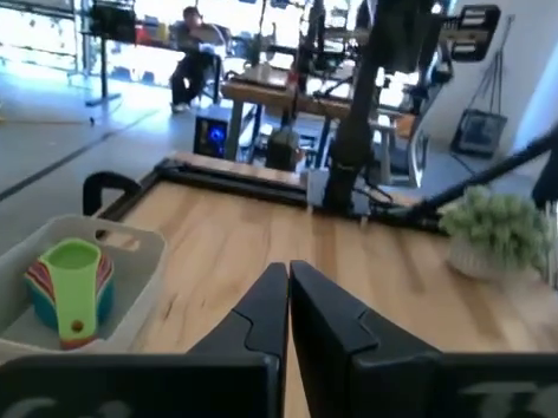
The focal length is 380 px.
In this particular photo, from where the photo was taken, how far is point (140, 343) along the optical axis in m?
0.411

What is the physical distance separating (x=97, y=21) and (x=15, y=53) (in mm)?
1239

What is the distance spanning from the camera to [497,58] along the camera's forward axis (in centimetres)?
420.0

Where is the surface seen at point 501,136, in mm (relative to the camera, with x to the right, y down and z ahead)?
(2508, -821, 4498)

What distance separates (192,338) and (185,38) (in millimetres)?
3652

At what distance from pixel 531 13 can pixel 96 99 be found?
178.64 inches

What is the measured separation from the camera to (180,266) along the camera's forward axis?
0.542 m

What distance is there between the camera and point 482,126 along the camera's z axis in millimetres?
4414

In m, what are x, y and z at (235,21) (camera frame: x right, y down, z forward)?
(-0.417, -1.782, 3.621)

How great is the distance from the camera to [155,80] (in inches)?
161.42

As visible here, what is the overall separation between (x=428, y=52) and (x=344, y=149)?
0.284m

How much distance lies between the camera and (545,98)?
4244 millimetres

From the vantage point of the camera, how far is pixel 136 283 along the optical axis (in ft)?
1.532

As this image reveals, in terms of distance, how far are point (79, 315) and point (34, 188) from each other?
2343mm

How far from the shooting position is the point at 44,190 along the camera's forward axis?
88.44 inches

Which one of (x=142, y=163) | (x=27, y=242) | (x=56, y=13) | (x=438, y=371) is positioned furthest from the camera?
(x=56, y=13)

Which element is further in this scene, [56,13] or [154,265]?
[56,13]

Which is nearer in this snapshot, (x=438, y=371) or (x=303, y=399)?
(x=438, y=371)

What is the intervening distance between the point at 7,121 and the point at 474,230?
12.686 feet

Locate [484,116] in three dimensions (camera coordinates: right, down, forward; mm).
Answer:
(2244, -1019, 4363)

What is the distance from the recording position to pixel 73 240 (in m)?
0.414

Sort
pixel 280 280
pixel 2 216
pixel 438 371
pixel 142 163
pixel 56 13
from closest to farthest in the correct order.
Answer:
1. pixel 438 371
2. pixel 280 280
3. pixel 2 216
4. pixel 142 163
5. pixel 56 13

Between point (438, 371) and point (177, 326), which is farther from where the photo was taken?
point (177, 326)
